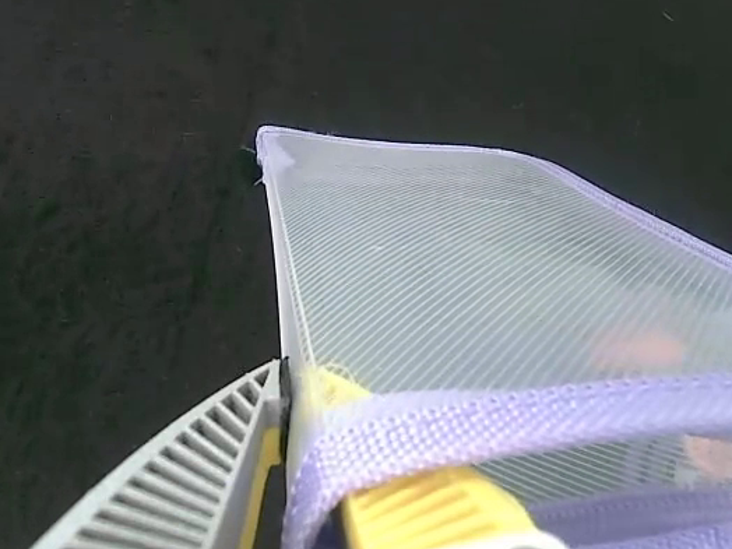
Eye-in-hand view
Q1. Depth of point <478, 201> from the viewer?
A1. 25.7 cm

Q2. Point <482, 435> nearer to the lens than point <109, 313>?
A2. yes

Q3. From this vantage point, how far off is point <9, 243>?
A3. 24.7 cm

